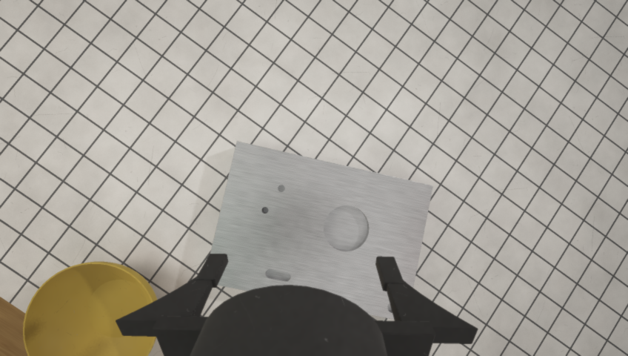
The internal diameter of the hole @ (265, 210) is 0.7 cm.
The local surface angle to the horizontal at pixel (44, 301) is 65 deg.
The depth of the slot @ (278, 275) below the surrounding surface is 0.6 cm.
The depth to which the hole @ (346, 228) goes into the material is 0.6 cm.
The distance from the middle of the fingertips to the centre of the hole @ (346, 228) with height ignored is 5.0 cm.
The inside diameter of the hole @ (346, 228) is 4.9 cm.
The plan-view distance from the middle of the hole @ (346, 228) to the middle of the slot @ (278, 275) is 8.7 cm.
